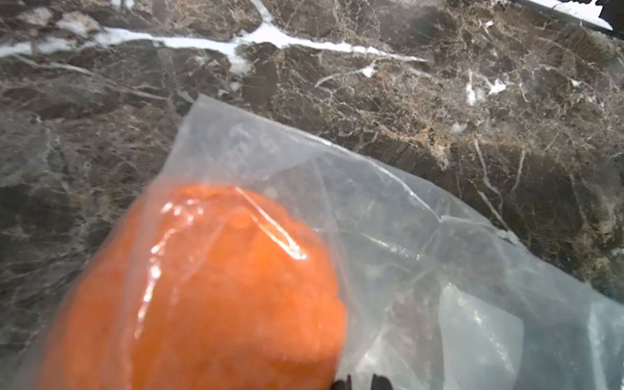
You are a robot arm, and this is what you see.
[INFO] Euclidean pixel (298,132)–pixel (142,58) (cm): 7.7
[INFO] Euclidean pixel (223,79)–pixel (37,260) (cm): 10.2
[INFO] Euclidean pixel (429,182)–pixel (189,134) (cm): 12.7
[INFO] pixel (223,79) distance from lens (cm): 17.2
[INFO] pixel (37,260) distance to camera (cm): 13.1
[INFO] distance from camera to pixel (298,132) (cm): 17.3
